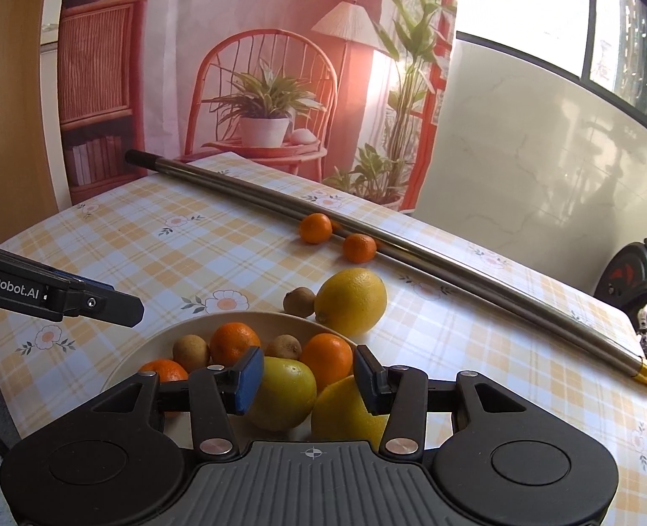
Question: What's the distance from my viewpoint to the spot at (577, 229)?
Answer: 106.9 centimeters

Question: For the log: distance between the spot at (465, 230) and the spot at (256, 306)?
Answer: 129.9 centimeters

Question: How far back from the lens is the spot at (130, 168)?
Answer: 63.0 centimeters

Question: Under 37 centimeters from the camera, the spot at (288, 340)?
Answer: yep

Question: From where the camera is, is the spot at (285, 135) the more distant one compared to the spot at (465, 230)?
Answer: nope

Question: Can you estimate how far the spot at (170, 376) is from the spot at (577, 229)?
Answer: 154.5 centimeters

Question: how far apart the spot at (285, 135) and the spot at (130, 168)
Answer: 41.9 centimeters

Question: If I'm looking through this camera, how far away is the spot at (170, 376)?
Answer: 16.6 centimeters

